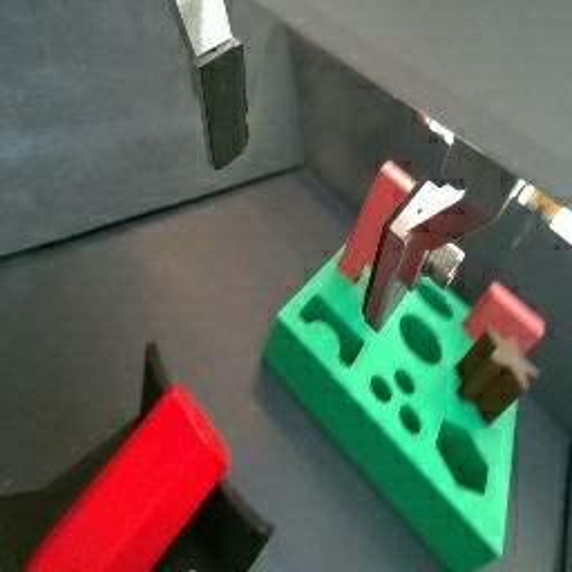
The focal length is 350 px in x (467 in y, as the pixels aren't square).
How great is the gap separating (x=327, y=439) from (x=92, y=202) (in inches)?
11.82

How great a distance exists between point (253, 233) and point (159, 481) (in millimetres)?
318

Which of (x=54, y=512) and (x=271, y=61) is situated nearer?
(x=54, y=512)

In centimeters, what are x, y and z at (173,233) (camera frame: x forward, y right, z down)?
(41.2, -12.6, -4.7)

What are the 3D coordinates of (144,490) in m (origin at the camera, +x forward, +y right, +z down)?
(0.176, -0.069, 0.078)

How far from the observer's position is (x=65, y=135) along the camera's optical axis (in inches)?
13.72

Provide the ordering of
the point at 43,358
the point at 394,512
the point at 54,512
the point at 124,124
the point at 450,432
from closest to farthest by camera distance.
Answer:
1. the point at 54,512
2. the point at 43,358
3. the point at 394,512
4. the point at 450,432
5. the point at 124,124

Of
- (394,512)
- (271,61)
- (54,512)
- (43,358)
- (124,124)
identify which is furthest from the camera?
(271,61)

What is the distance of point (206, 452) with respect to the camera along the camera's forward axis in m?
0.183

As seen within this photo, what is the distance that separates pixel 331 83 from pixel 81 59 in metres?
0.371

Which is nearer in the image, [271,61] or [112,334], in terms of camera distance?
[112,334]

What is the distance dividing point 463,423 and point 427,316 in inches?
4.20

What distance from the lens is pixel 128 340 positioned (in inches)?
12.38

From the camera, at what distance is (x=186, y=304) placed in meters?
0.361

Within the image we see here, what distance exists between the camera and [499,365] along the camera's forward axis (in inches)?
12.60

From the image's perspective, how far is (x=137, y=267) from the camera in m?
0.365

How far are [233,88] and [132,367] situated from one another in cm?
22.3

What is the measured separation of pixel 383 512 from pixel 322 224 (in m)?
0.320

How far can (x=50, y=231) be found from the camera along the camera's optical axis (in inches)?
13.18

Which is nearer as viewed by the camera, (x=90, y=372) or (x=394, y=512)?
(x=90, y=372)

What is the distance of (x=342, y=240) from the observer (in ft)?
1.748

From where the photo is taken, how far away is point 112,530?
172mm

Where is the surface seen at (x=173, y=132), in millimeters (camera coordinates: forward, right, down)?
(436, -134, -144)
